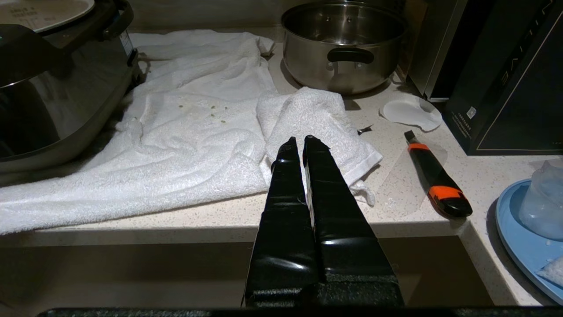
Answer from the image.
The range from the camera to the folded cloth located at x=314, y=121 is 40 cm.
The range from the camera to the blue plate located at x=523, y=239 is 35 cm.
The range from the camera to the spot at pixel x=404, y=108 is 54 cm.
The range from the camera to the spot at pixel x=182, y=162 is 43 cm.
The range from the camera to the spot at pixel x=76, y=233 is 37 cm.
